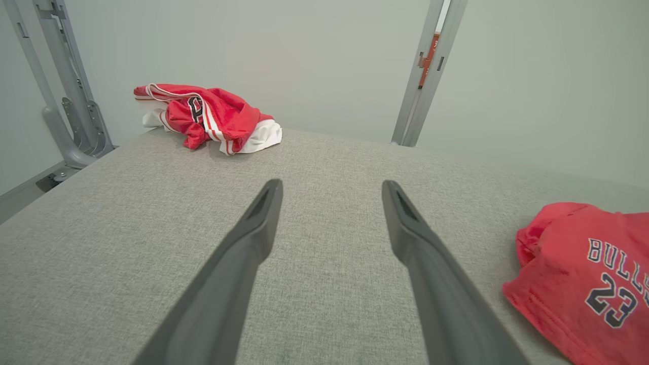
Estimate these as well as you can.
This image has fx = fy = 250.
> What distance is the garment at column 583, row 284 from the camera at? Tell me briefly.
Around 171 millimetres.
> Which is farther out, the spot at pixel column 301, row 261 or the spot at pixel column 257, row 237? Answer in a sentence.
The spot at pixel column 301, row 261 is deeper.
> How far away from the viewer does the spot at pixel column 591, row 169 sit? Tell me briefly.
741 millimetres from the camera.
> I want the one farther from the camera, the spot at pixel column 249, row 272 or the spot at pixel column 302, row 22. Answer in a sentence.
The farther one is the spot at pixel column 302, row 22.
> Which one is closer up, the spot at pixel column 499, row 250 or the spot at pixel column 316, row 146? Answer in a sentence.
It looks like the spot at pixel column 499, row 250 is nearer.
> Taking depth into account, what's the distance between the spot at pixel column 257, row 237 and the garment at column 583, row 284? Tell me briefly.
Roughly 240 millimetres.
